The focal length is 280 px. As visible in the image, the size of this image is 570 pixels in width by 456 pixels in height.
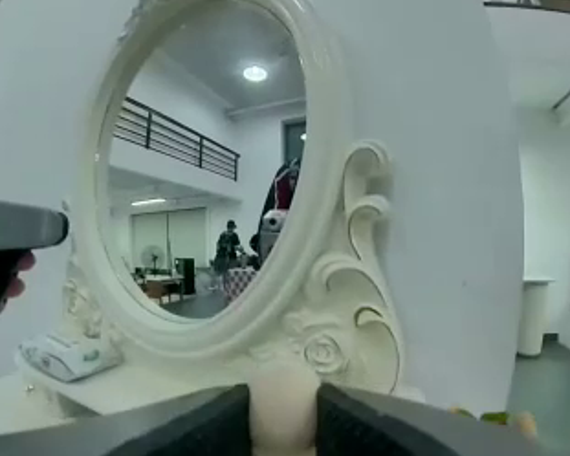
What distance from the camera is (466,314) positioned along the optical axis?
0.896 feet

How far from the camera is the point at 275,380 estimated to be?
9.9cm

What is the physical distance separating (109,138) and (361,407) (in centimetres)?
63.8

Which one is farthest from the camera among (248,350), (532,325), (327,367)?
(532,325)

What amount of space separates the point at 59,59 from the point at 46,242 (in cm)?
75.6

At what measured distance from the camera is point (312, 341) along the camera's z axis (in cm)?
28.4

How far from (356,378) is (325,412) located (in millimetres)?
216

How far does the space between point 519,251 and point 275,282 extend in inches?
11.25

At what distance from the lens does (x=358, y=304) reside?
28.4cm

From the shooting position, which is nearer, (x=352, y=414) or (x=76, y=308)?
(x=352, y=414)

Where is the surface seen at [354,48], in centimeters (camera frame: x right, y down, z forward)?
(8.9, -23.3, 32.2)

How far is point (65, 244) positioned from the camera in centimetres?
49.9

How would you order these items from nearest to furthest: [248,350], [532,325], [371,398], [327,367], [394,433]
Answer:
[394,433]
[371,398]
[327,367]
[248,350]
[532,325]

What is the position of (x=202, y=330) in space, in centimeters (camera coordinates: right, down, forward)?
(-11.1, 13.7, 34.7)

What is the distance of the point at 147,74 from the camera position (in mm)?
502

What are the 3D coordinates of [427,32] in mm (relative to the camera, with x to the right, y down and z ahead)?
(183, -257, 299)

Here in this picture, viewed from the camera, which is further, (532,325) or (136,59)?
(532,325)

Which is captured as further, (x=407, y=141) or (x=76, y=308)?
(x=76, y=308)

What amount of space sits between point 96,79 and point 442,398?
31.68 inches

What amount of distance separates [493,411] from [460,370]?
0.076 metres

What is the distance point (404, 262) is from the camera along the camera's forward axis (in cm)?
29.7

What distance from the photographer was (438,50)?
0.295m

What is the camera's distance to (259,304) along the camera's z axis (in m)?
0.315
